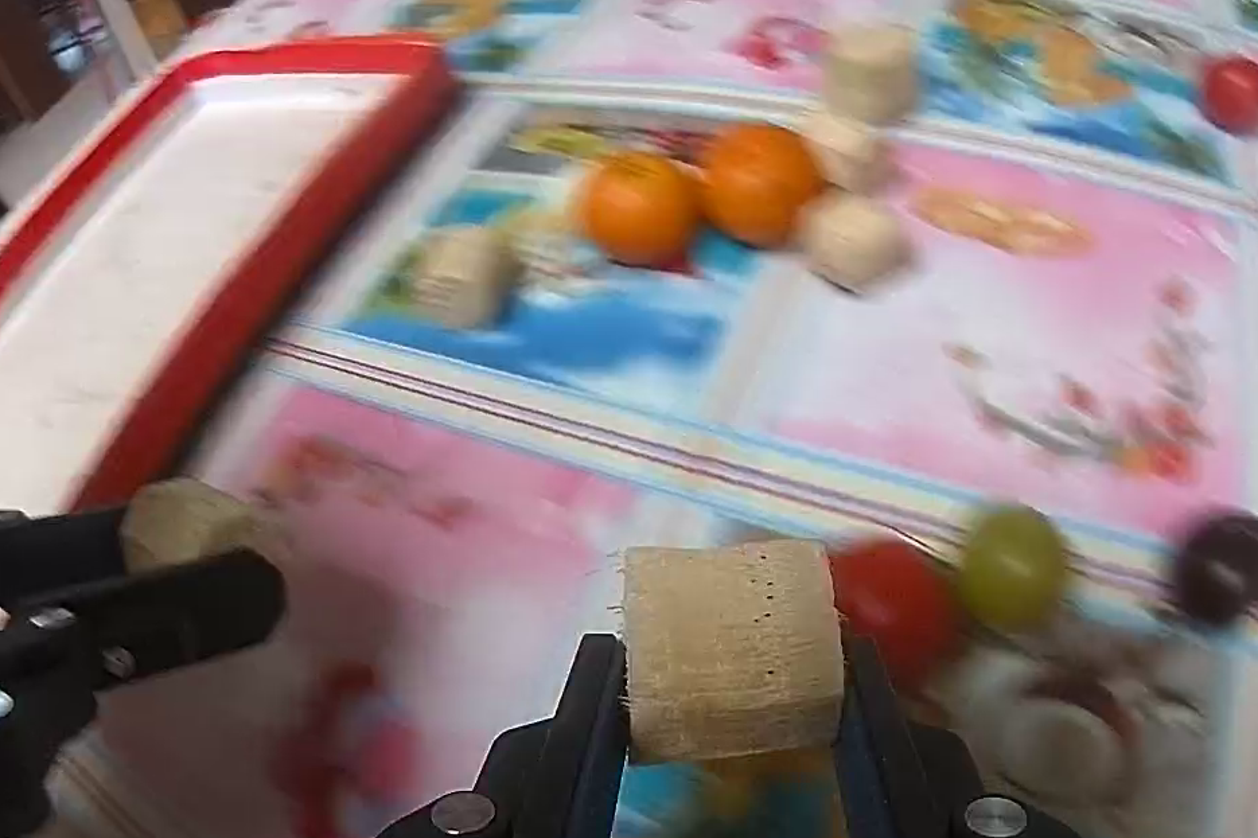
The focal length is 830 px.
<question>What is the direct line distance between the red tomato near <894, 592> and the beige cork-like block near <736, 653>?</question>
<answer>approximately 5.1 centimeters</answer>
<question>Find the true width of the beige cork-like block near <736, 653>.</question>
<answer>approximately 2.8 centimeters</answer>
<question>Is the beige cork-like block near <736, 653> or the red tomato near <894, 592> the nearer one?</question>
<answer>the beige cork-like block</answer>
